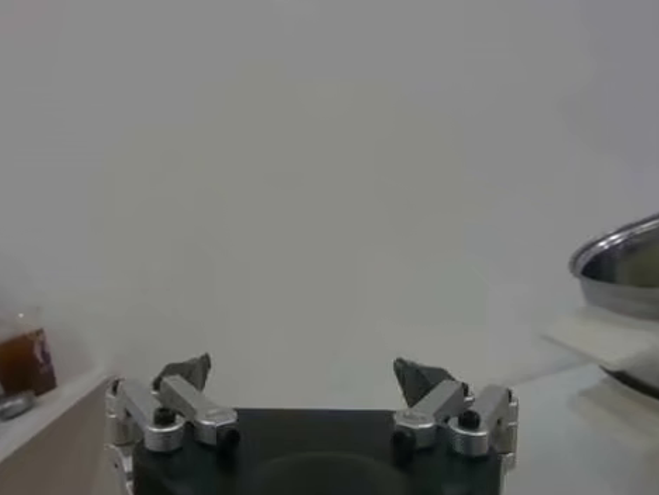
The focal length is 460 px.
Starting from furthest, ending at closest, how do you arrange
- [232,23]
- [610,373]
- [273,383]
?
[273,383] > [232,23] > [610,373]

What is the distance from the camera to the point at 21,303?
67.9 centimetres

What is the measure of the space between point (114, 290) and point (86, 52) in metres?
0.353

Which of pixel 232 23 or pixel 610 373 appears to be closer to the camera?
pixel 610 373

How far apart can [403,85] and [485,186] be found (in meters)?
0.181

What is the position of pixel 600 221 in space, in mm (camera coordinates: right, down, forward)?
(373, -36, 674)

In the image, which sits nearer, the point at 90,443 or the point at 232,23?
the point at 232,23

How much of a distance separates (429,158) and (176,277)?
0.407m

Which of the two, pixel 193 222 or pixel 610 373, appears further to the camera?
pixel 193 222

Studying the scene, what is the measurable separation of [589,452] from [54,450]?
75.8 centimetres

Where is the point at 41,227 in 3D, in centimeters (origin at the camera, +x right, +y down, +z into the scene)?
(-44.3, -3.1, 66.9)

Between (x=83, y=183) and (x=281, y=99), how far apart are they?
32.2 cm

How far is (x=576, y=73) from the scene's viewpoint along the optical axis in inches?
25.72

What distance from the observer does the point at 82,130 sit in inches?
25.79

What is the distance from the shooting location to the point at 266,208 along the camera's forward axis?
2.199 ft

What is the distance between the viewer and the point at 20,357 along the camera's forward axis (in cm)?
59.0

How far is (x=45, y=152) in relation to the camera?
65.7cm

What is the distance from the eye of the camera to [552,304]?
686 mm

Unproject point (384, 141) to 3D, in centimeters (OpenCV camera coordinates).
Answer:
(7.5, -14.9, 66.2)

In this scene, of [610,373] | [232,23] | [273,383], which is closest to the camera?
[610,373]

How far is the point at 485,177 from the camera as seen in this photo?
2.190 feet

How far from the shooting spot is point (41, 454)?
2.320 ft

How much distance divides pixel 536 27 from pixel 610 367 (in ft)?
1.725
